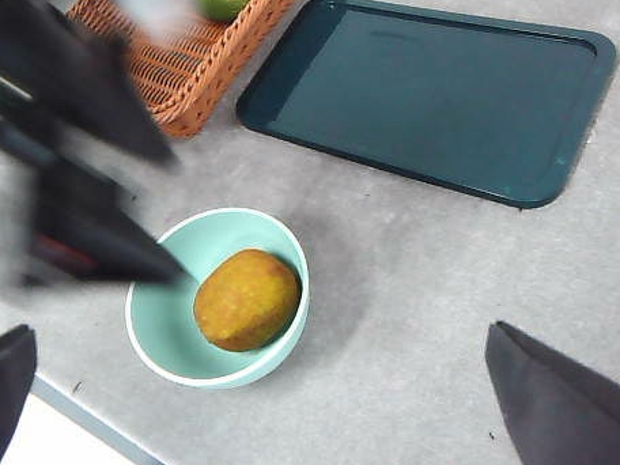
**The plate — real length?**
27.0 centimeters

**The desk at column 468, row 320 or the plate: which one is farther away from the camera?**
The plate

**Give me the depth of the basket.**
60.8 centimeters

